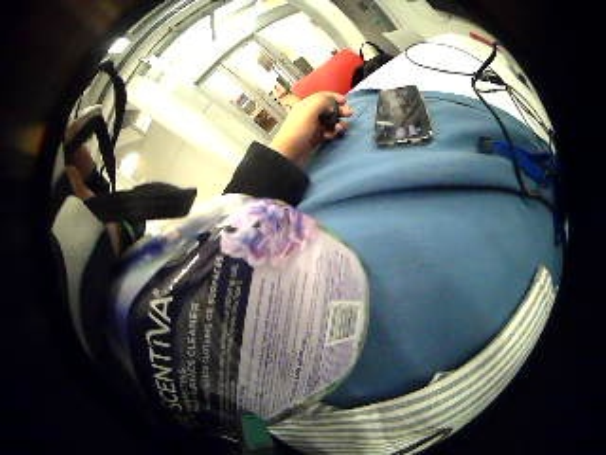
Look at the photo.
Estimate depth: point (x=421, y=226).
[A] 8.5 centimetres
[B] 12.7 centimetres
[A] 8.5 centimetres
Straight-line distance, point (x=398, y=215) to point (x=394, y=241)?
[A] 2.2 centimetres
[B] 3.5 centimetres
[A] 2.2 centimetres
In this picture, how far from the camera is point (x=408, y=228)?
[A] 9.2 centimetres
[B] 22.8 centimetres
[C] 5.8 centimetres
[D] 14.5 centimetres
[A] 9.2 centimetres
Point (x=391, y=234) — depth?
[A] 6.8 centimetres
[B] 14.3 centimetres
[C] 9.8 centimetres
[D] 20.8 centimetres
[C] 9.8 centimetres
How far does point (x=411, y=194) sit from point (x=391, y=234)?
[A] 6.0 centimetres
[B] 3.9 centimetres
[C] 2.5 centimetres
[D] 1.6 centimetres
[B] 3.9 centimetres
